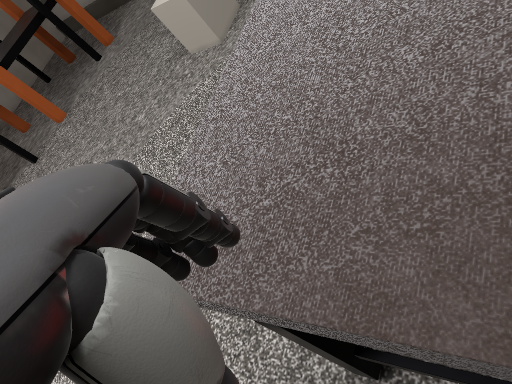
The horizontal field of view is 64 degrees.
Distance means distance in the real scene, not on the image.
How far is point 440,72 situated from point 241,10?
8.853 ft

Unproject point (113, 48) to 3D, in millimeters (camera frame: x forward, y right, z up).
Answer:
(4262, -1488, 1498)

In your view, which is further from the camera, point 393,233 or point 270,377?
point 270,377

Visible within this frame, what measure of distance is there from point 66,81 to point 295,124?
4.75 m

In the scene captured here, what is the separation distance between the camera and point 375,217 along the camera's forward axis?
456 mm

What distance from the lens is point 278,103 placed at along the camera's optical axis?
672 millimetres

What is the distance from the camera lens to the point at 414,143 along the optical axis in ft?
1.56

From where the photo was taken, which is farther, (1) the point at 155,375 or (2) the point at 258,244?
(2) the point at 258,244

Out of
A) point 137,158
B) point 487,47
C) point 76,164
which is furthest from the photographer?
point 76,164

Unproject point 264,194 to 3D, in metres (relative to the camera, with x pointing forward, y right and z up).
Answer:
(0.579, 0.012, -0.004)

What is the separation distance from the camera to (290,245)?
505 mm

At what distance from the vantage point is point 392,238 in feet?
1.42

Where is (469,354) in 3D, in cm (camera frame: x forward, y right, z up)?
(33.8, 17.7, -13.4)

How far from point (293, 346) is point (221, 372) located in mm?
1350

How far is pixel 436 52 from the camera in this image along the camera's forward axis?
53.0 cm

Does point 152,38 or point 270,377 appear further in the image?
point 152,38

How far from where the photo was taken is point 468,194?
40.8 cm

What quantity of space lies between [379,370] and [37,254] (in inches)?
49.22

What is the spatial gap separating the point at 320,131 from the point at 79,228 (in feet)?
1.72

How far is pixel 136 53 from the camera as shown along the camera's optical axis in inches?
148.06

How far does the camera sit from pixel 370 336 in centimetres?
39.2

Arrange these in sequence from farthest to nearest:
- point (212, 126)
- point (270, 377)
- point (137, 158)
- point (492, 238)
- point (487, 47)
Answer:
point (137, 158)
point (270, 377)
point (212, 126)
point (487, 47)
point (492, 238)

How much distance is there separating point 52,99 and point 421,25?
482.9 centimetres
